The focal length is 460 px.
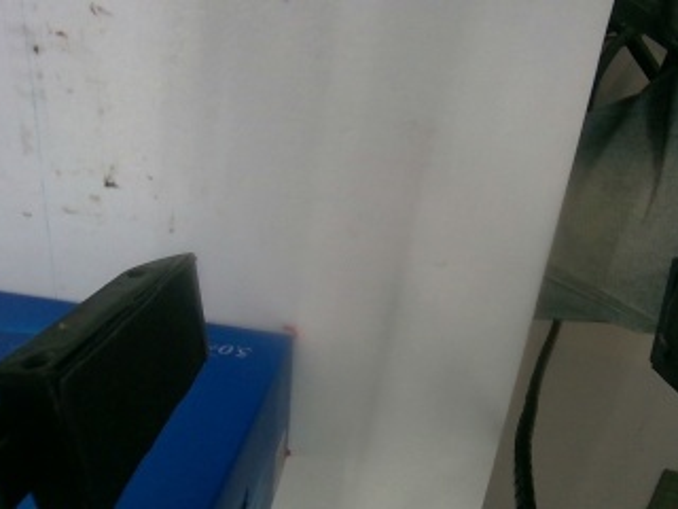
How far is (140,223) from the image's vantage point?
0.283 m

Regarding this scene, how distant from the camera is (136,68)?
255 mm

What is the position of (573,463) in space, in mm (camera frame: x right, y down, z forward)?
(545, 487, 1020)

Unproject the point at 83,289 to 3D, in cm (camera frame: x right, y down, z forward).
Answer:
(-15.8, 2.2, 30.2)

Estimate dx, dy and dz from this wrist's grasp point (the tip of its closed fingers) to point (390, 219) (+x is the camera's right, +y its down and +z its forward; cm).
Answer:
(1.0, -2.8, 14.9)

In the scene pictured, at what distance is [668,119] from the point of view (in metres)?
0.350

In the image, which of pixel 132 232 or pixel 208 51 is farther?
pixel 132 232

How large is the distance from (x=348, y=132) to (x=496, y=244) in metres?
0.105

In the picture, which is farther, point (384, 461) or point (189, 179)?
point (384, 461)

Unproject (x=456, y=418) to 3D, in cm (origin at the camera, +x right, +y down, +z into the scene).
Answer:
(7.7, 10.8, 29.6)

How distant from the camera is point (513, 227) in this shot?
0.831 ft

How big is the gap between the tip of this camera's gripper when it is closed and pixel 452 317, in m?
0.173

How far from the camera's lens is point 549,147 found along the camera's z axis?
23.8 centimetres

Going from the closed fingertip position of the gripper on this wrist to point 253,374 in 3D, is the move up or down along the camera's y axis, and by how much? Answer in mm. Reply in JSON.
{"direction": "down", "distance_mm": 56}

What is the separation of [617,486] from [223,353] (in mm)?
1160

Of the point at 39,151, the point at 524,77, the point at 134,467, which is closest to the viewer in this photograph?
the point at 134,467

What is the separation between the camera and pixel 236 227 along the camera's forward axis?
0.905 ft

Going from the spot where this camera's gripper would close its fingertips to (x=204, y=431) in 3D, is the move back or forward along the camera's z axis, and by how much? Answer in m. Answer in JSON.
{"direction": "forward", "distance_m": 0.095}

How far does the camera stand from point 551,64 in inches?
8.87

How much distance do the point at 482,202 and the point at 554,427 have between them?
3.106 ft

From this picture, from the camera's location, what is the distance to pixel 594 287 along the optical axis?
35.9cm

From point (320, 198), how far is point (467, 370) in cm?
14.0

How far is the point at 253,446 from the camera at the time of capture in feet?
0.714

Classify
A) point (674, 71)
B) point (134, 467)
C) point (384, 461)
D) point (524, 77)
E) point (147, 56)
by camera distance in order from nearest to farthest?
point (134, 467)
point (524, 77)
point (147, 56)
point (384, 461)
point (674, 71)

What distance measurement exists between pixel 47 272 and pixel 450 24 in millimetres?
278

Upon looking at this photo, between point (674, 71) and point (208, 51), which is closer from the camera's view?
point (208, 51)

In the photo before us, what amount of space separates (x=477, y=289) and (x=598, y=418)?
934 millimetres
